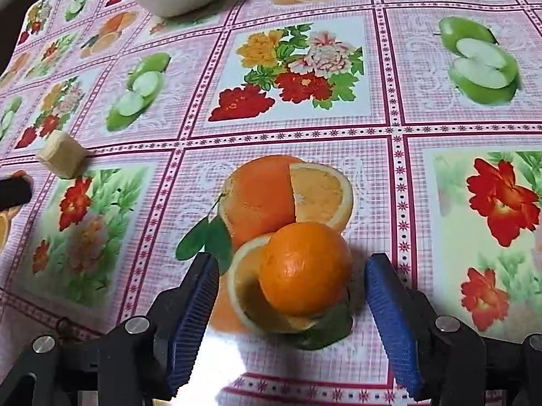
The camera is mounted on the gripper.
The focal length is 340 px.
1. 70 mm wide hole, the orange @ (306, 266) pass or not
yes
2. Need depth of the orange @ (306, 266) from the camera. Tell me briefly.
In this image, the depth of the orange @ (306, 266) is roughly 103 mm.
